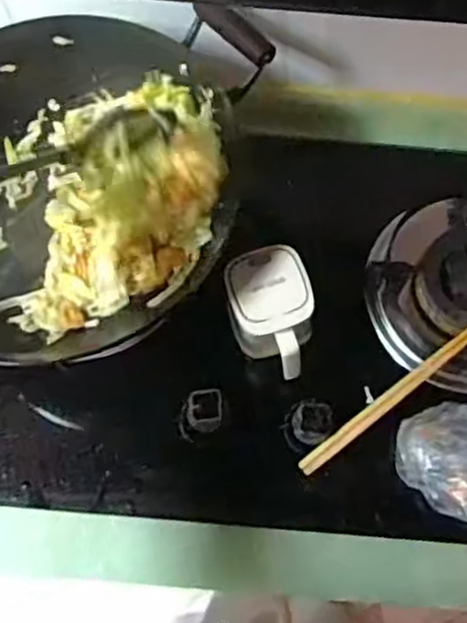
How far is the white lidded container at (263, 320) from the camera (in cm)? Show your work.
Edges: (264, 246), (286, 380)
Real size ≈ 13.1 cm
Size in the image = √((286 - 264)² + (380 - 246)²) = 136 px
Focal length ≈ 690 px
Distance from the camera = focal length × real size / size in the image = 690 × 13.1 / 136 = 66.5 cm
